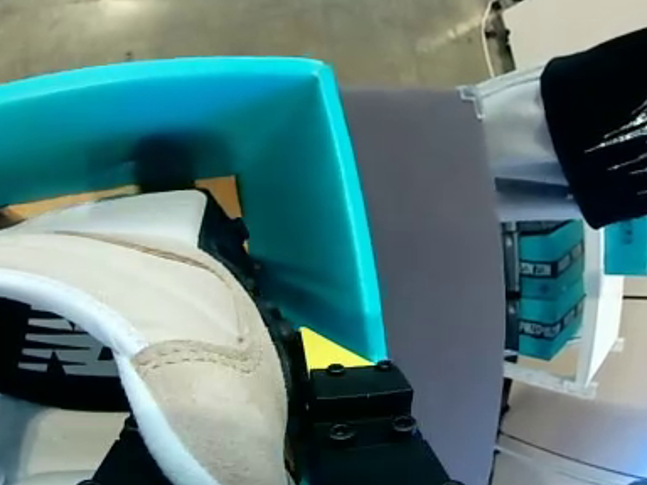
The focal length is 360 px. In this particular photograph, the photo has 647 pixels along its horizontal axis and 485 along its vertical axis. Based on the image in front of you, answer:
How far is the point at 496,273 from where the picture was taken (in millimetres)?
416

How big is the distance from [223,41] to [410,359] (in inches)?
43.14

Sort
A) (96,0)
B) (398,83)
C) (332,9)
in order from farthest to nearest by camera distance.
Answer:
(398,83), (332,9), (96,0)

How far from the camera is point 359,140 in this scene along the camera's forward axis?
0.309 meters

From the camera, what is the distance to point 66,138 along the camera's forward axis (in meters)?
0.112

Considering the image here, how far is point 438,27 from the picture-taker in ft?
4.978

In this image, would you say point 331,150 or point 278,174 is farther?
point 278,174

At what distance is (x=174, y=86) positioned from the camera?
0.340ft

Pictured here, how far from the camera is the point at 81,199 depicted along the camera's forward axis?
19.2 cm

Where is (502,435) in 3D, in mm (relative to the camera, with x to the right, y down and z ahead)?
(1051, 1115, 1624)

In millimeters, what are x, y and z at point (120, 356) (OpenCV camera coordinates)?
(-41, 25, 62)

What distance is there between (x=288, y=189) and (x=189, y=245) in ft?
0.264

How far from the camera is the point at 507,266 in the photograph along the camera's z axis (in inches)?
45.62

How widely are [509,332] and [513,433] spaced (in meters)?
0.918

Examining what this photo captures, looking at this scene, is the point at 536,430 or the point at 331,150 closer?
the point at 331,150

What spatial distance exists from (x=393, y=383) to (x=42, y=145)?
15.5cm

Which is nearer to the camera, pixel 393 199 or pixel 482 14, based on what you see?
pixel 393 199

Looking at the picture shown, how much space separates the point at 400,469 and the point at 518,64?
2.262 metres

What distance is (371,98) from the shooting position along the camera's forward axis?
0.316 metres

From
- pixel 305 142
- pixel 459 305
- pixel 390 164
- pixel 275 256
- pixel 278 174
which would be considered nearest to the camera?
pixel 305 142

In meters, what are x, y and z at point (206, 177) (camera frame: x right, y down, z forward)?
(-0.079, -0.044, 0.229)

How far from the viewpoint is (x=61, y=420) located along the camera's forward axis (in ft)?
0.325

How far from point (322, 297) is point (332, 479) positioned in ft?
0.356
